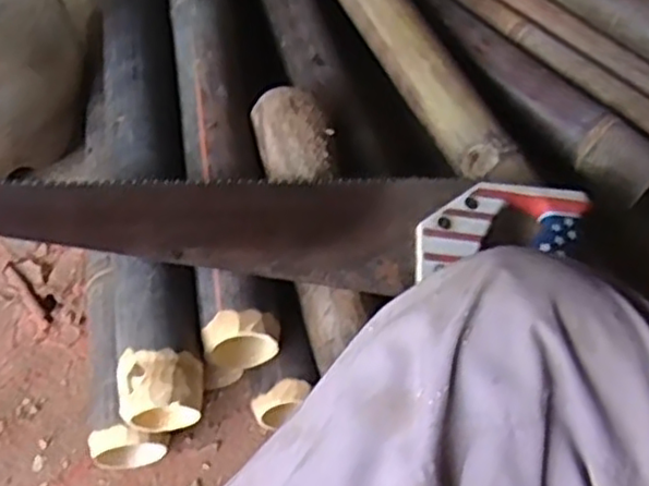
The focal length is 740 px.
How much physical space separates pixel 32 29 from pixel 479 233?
41.1 centimetres

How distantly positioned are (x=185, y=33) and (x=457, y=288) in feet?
1.341

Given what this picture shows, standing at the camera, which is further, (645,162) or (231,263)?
(645,162)

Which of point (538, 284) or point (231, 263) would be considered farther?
point (231, 263)

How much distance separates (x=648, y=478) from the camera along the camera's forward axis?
0.369 m

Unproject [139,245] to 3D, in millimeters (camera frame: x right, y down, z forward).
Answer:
(-133, 2, 521)

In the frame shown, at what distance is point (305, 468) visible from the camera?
16.36 inches

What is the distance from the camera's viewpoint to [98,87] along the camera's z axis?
696mm

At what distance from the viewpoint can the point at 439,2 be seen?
783 millimetres

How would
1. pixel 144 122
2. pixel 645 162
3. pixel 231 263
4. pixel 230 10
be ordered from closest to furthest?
pixel 231 263 < pixel 144 122 < pixel 645 162 < pixel 230 10

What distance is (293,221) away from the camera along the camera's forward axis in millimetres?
557

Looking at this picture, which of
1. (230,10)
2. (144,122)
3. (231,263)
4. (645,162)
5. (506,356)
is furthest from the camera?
(230,10)

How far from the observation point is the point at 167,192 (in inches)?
21.34

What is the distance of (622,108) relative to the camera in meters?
0.715

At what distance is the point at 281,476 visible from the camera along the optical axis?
43.3cm

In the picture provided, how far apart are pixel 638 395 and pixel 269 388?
26.6cm

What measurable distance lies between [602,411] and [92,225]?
348mm

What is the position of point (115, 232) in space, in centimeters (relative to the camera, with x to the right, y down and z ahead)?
(-14.9, -0.7, 51.7)

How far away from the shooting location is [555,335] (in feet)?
1.178

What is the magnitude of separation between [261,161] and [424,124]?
0.173m

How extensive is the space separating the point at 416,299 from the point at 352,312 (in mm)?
125

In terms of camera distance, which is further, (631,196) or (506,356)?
(631,196)

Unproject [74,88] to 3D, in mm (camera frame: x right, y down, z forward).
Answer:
(-238, -147, 690)
